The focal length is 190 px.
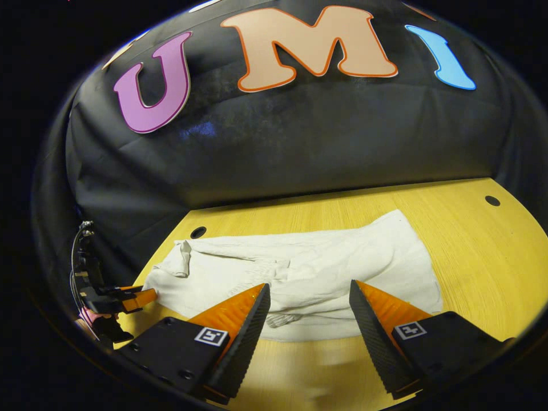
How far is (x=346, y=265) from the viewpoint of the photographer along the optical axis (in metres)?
0.231

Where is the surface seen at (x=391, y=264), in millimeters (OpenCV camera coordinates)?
(161, 95, 205)

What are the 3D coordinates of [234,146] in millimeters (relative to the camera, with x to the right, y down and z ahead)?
(-97, -155, 405)

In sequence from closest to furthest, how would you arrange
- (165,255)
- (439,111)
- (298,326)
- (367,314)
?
(367,314)
(298,326)
(439,111)
(165,255)

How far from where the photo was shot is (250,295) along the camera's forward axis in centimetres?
12.7

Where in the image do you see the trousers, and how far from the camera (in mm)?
[338, 262], 248 mm

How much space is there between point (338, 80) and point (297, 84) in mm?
86

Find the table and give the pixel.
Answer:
(498, 245)

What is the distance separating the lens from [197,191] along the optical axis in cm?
51.2

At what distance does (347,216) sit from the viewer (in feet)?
1.341

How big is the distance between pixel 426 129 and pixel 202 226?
68.3 centimetres

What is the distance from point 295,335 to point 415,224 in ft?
1.128

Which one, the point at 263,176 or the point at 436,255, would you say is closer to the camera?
the point at 436,255

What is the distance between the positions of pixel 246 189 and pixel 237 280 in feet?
0.906

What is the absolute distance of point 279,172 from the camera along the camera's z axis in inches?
17.52

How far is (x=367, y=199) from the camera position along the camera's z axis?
438 mm

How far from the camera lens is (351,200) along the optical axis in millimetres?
457

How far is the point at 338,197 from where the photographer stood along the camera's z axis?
0.484m

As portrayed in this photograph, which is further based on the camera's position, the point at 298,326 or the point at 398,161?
the point at 398,161
